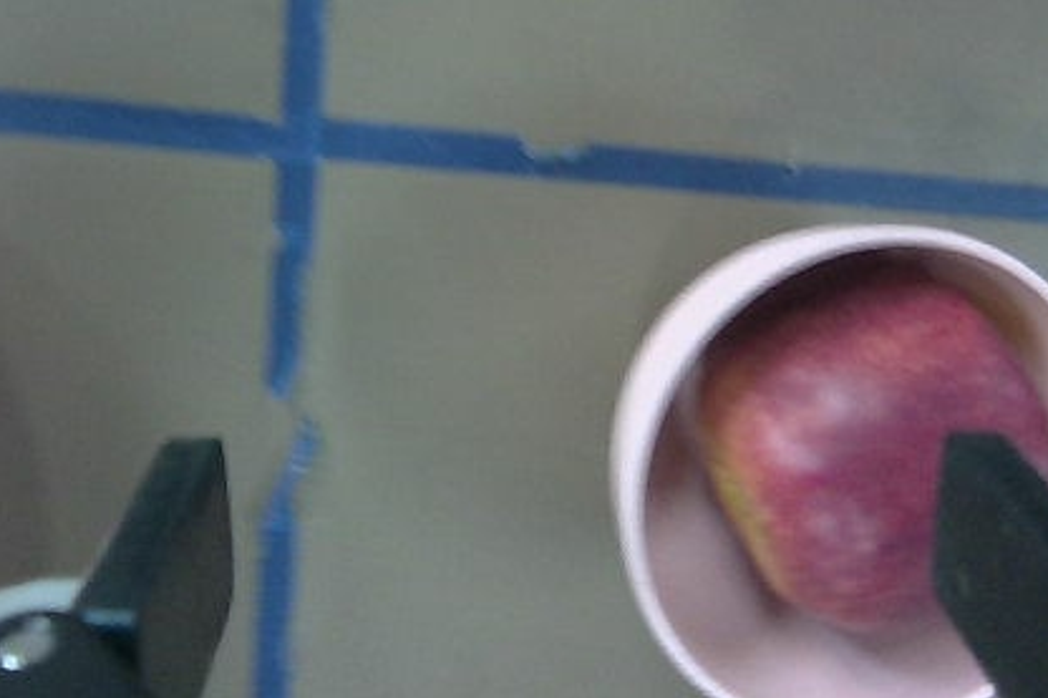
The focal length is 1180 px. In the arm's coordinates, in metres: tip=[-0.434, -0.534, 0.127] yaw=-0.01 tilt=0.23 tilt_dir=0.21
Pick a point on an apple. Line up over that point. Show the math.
Apple: at (835, 389)
Going straight down, the gripper lands at: (429, 270)
Offset right in the image ~ 0.077 m
Offset up in the image ~ -0.018 m
Image right, in the arm's axes = (cos(yaw), sin(yaw)) = (cos(-0.01), sin(-0.01)) = (1.000, -0.010)
Image up, in the arm's axes = (-sin(yaw), cos(yaw)) = (0.010, 1.000)
Move = offset right * image right + offset up * image up = 0.077 * (1.000, -0.010) + (-0.018) * (0.010, 1.000) = (0.077, -0.019) m
Goal = tip + move = (-0.434, -0.534) + (0.077, -0.019) = (-0.357, -0.553) m
Length of the move = sqrt(0.077**2 + (-0.019)**2) = 0.079 m
Already lined up (within 0.02 m)? 0.079 >= 0.02, so no
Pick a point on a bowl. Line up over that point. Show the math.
Bowl: at (794, 676)
Going straight down, the gripper lands at: (429, 270)
Offset right in the image ~ 0.077 m
Offset up in the image ~ -0.092 m
Image right, in the arm's axes = (cos(yaw), sin(yaw)) = (cos(-0.01), sin(-0.01)) = (1.000, -0.010)
Image up, in the arm's axes = (-sin(yaw), cos(yaw)) = (0.010, 1.000)
Move = offset right * image right + offset up * image up = 0.077 * (1.000, -0.010) + (-0.092) * (0.010, 1.000) = (0.076, -0.093) m
Goal = tip + move = (-0.434, -0.534) + (0.076, -0.093) = (-0.358, -0.627) m
Length of the move = sqrt(0.076**2 + (-0.093)**2) = 0.120 m
Already lined up (within 0.02 m)? 0.120 >= 0.02, so no
